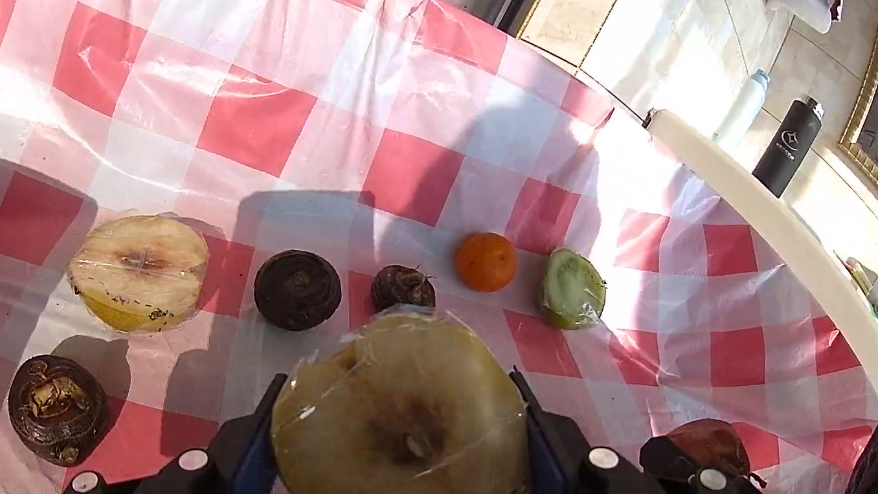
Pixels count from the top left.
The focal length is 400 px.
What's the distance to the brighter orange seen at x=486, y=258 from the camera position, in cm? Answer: 26.8 centimeters
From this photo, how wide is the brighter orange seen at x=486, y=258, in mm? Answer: 44 millimeters
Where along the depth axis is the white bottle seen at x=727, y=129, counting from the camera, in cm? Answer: 43.8 centimeters
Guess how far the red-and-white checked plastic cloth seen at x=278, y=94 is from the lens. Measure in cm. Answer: 20.3 centimeters
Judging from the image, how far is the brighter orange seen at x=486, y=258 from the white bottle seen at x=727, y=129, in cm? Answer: 53.9 centimeters
